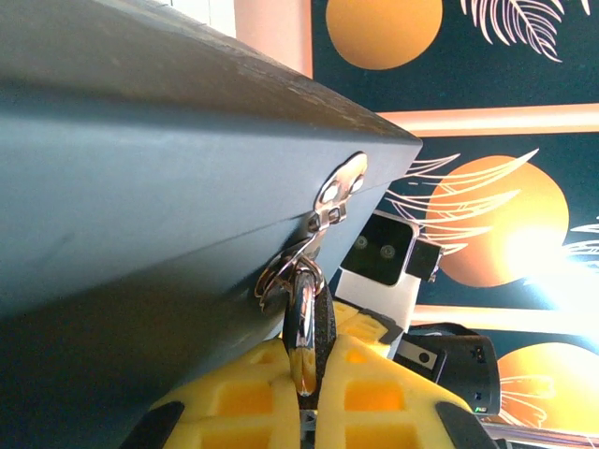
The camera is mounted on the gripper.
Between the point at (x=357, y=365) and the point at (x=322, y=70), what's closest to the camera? The point at (x=357, y=365)
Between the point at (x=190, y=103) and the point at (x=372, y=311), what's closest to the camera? The point at (x=190, y=103)
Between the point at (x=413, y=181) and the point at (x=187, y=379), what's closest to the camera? The point at (x=187, y=379)
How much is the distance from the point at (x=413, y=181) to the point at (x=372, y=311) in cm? 46.6 centimeters
